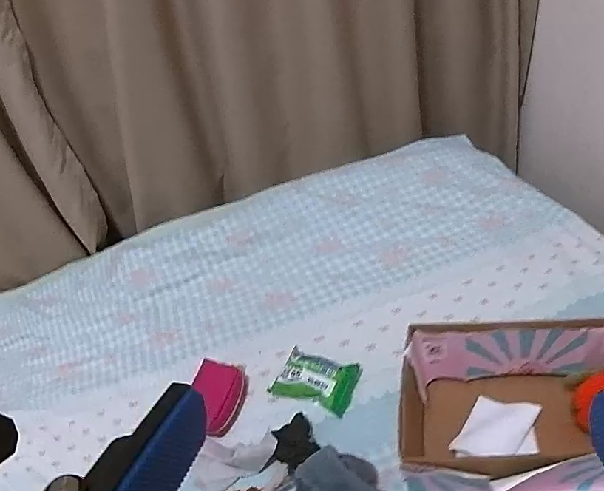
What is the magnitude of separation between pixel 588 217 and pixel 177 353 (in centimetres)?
82.0

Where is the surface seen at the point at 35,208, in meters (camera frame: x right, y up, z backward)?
(-0.582, 0.082, -0.861)

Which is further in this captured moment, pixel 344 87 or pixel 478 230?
pixel 344 87

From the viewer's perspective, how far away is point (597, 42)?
62.7 cm

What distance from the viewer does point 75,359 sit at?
26.83 inches

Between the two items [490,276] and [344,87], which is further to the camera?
[344,87]

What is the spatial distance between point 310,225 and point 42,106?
0.60 metres

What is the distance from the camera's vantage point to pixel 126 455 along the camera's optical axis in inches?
3.19

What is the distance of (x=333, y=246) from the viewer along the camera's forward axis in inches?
29.51

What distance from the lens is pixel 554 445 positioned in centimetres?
39.6

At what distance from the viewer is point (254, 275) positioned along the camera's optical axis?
0.75 m

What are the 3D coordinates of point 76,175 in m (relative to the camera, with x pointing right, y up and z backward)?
(-0.481, 0.145, -0.869)

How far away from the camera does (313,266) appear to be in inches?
28.65

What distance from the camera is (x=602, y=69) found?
64.3 cm

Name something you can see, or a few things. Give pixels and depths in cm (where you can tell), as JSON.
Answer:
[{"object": "white paper", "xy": [498, 426], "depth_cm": 43.0}, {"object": "pompom", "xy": [596, 391]}]

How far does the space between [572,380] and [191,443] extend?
48.9cm

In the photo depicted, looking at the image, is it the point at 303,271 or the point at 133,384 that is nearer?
the point at 133,384

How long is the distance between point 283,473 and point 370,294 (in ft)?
0.96
